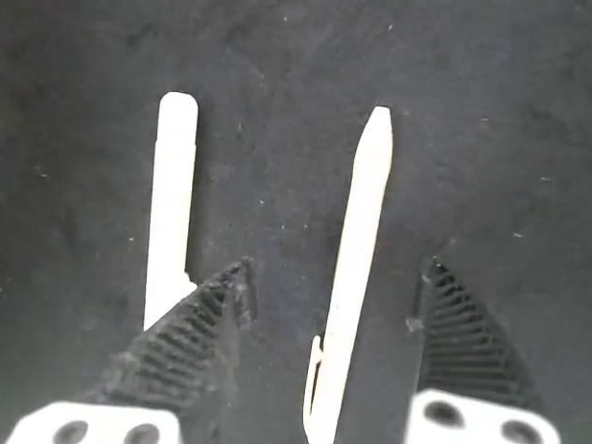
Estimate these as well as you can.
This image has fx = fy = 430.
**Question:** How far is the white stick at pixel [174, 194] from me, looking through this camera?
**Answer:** roughly 14.4 centimeters

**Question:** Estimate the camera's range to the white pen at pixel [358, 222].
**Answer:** roughly 15.3 centimeters

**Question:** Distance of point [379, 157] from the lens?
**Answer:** roughly 14.8 centimeters

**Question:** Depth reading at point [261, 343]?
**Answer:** roughly 17.1 centimeters

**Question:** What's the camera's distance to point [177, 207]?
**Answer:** roughly 14.6 centimeters

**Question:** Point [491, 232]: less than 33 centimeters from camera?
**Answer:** yes

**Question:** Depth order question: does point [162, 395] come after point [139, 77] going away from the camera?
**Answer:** no

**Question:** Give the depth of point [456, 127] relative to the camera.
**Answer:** roughly 14.9 centimeters

